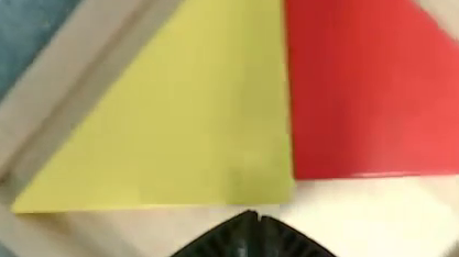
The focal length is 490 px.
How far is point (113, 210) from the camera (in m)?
0.126
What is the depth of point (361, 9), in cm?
11.0
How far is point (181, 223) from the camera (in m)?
0.127
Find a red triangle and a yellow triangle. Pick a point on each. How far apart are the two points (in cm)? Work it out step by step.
Red triangle: at (391, 100), depth ~ 11.3 cm
Yellow triangle: at (189, 129), depth ~ 11.5 cm
Gap in the image plane ~ 4.7 cm
Depth gap = 11.5 - 11.3 = 0.2 cm
Straight-line distance = sqrt(gap in the image plane**2 + depth gap**2) = sqrt(4.7**2 + 0.2**2) = 4.7 cm
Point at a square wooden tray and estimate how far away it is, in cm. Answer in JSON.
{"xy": [441, 243], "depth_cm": 12.7}
